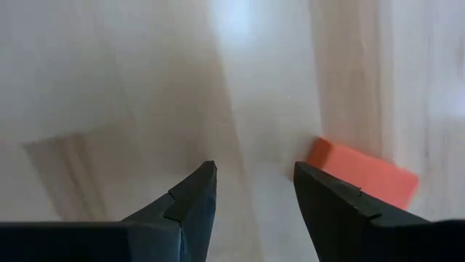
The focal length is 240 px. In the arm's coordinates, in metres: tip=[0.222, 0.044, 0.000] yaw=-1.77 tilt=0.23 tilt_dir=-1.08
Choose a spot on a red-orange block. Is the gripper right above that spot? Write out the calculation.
Red-orange block: at (361, 172)
Going straight down, the gripper lands at: (253, 166)
Offset right in the picture ≈ 0.056 m
Offset up in the picture ≈ -0.004 m
Picture right, in the arm's axes = (cos(yaw), sin(yaw)) = (cos(-1.77), sin(-1.77)) = (-0.198, -0.980)
Picture up, in the arm's axes = (-sin(yaw), cos(yaw)) = (0.980, -0.198)
Move = offset right × picture right + offset up × picture up = 0.056 × (-0.198, -0.980) + (-0.004) × (0.980, -0.198) = (-0.015, -0.054) m
Target = tip + move = (0.222, 0.044) + (-0.015, -0.054) = (0.207, -0.010) m
Length of the move = √((-0.015)² + (-0.054)²) = 0.056 m
Lined up (within 0.02 m)? 0.056 ≥ 0.02, so no
